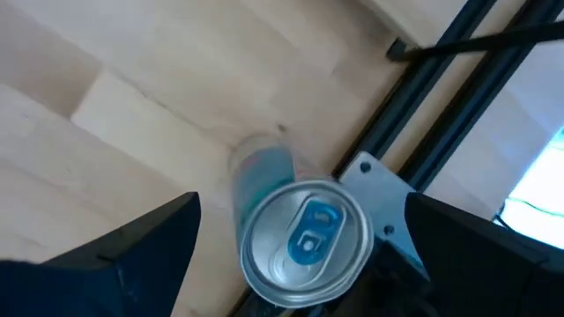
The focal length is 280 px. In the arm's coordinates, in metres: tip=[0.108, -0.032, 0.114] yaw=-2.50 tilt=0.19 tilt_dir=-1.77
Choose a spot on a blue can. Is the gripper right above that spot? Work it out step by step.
Blue can: at (300, 231)
Where the gripper would land: (299, 190)
Offset right in the picture: about 0.000 m
Offset up in the picture: about -0.020 m
Picture right, in the arm's axes = (cos(yaw), sin(yaw)) = (cos(-2.50), sin(-2.50)) = (-0.801, -0.598)
Picture up, in the arm's axes = (-sin(yaw), cos(yaw)) = (0.598, -0.801)
Move = offset right * picture right + offset up * picture up = 0.000 * (-0.801, -0.598) + (-0.020) * (0.598, -0.801) = (-0.012, 0.016) m
Goal = tip + move = (0.108, -0.032) + (-0.012, 0.016) = (0.096, -0.016) m
Distance to move = sqrt((-0.012)^2 + 0.016^2) = 0.02000 m
Lined up (within 0.02 m)? 0.02000 >= 0.02, so no
